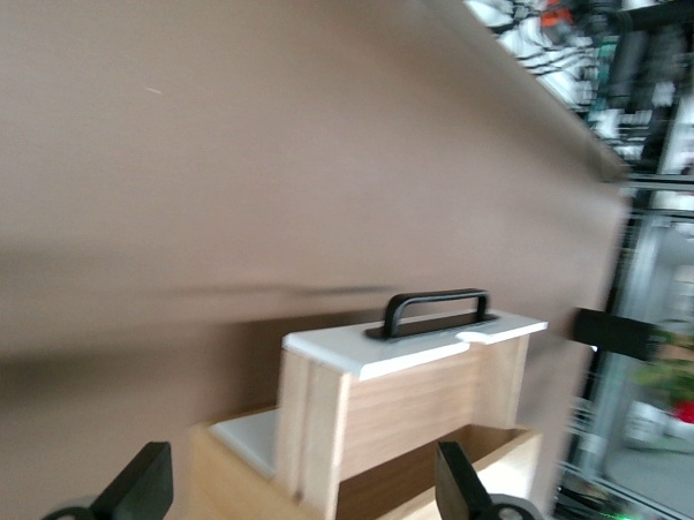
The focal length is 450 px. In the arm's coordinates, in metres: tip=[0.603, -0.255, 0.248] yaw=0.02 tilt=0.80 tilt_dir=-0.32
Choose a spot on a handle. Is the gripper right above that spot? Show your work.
Handle: at (390, 331)
Spot straight below the gripper: (86, 292)
Offset right in the image ~ 0.177 m
Offset up in the image ~ -0.046 m
Image right, in the arm's axes = (cos(yaw), sin(yaw)) = (cos(0.02), sin(0.02)) = (1.000, 0.020)
Image up, in the arm's axes = (-sin(yaw), cos(yaw)) = (-0.020, 1.000)
Move = offset right * image right + offset up * image up = 0.177 * (1.000, 0.020) + (-0.046) * (-0.020, 1.000) = (0.178, -0.042) m
Goal = tip + move = (0.603, -0.255) + (0.178, -0.042) = (0.781, -0.297) m
Distance to move = sqrt(0.178**2 + (-0.042)**2) = 0.183 m
Lined up (within 0.02 m)? 0.183 >= 0.02, so no
